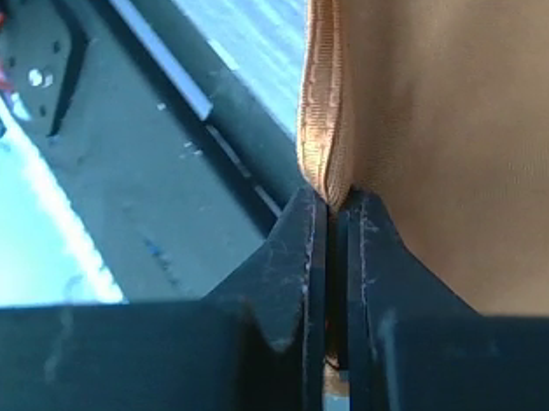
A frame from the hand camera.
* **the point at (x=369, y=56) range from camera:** 16 cm
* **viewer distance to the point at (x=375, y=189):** 17 cm
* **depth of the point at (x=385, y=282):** 9 cm
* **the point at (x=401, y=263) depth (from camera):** 10 cm
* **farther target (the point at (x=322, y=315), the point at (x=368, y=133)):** the point at (x=368, y=133)
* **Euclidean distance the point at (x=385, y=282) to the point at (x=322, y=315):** 1 cm
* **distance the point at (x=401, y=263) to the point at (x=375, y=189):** 7 cm
